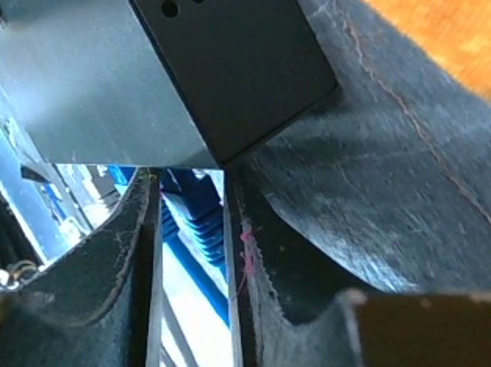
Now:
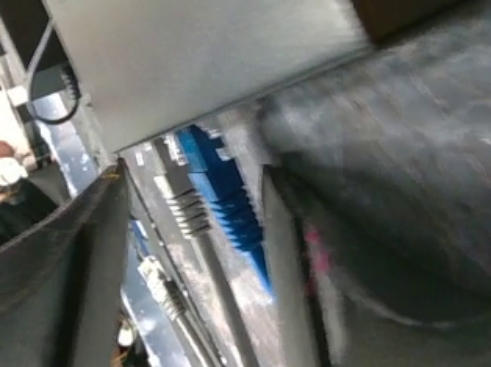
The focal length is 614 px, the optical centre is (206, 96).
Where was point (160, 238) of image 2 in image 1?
[75, 200]
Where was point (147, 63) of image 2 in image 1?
[80, 113]
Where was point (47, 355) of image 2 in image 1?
on the gripper
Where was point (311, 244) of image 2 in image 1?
on the gripper
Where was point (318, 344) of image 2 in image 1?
on the gripper
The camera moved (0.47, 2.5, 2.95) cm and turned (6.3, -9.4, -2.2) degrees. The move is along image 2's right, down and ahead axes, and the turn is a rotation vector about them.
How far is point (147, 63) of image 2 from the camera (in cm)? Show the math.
In image 1: (80, 113)
Lens distortion: small
Without the rotation = (80, 113) rotated by (-6.3, 9.4, 2.2) degrees = (180, 177)
Parallax in y = 177 − 63 = 114 px
Pixels from centre = 177 − 96 = 81 px
Depth = (focal length × move down − pixels from centre × move ahead) / parallax = (614 × 2.5 − 81 × 2.95) / 114 = (1535 − 238.95) / 114 = 1296.05 / 114 = 11.4 cm
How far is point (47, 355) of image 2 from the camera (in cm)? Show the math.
In image 1: it moves with the camera, so can't triangulate
Estimated depth ≈ 6.9 cm
